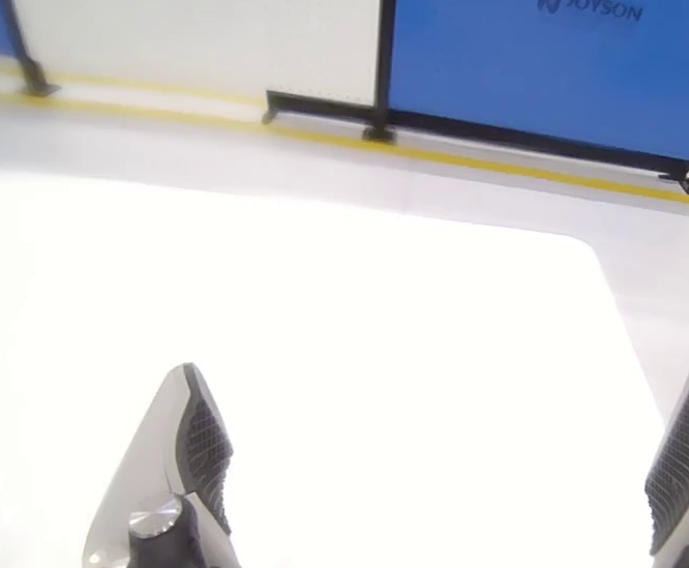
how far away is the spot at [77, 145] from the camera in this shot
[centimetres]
about 207.9 centimetres
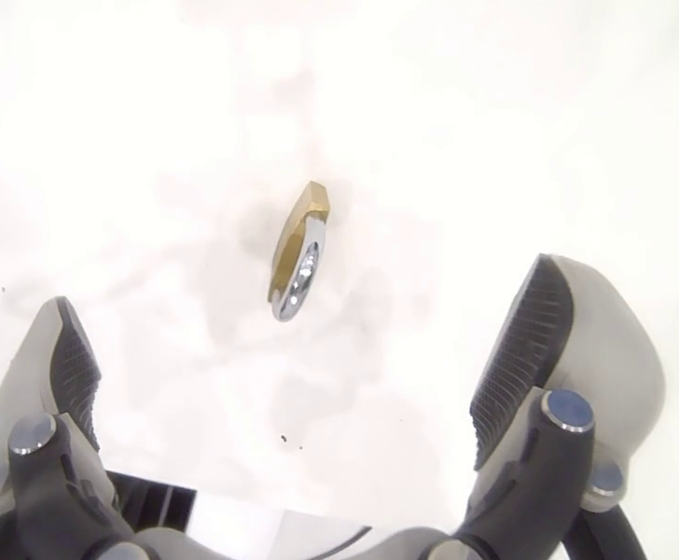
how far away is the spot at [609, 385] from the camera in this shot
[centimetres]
about 8.3 centimetres
